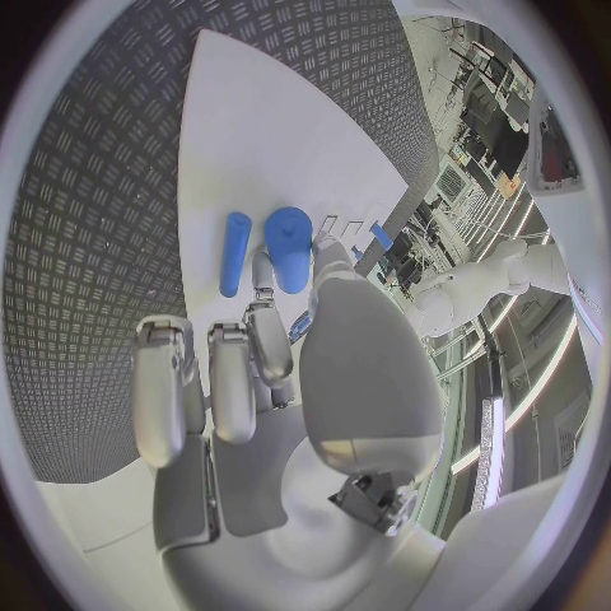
### Of the spot near 234,252 and the spot at 335,227, which has the smaller depth?
spot near 234,252

### Check which of the spot at 292,116 and the spot at 301,217 is farther from the camera.
spot at 301,217

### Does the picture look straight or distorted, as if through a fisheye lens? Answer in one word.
Distorted

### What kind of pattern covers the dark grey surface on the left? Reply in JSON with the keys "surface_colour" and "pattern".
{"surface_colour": "dark grey", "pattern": "groups of short parallel dashes in alternating directions"}

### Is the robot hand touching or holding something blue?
Yes, a blue object.

